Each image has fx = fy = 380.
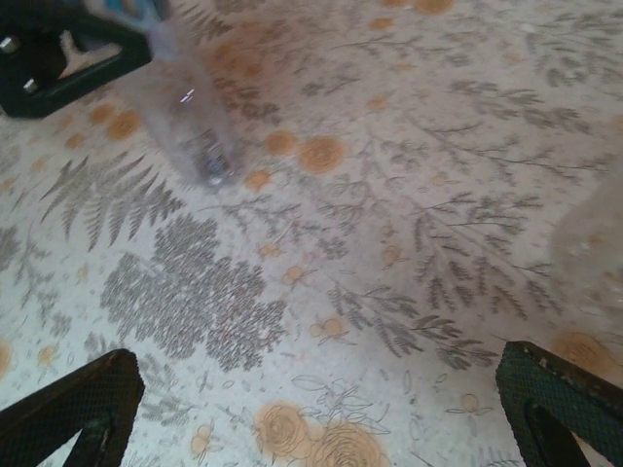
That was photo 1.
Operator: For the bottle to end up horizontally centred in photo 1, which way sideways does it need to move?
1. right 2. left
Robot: 1
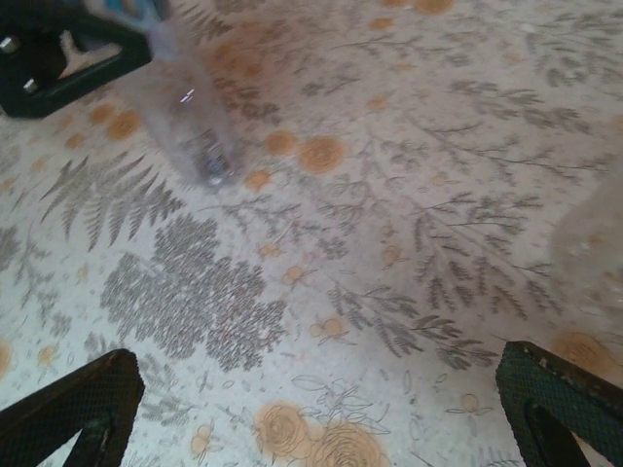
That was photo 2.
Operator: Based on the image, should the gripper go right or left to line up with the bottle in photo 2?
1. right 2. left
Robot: 2
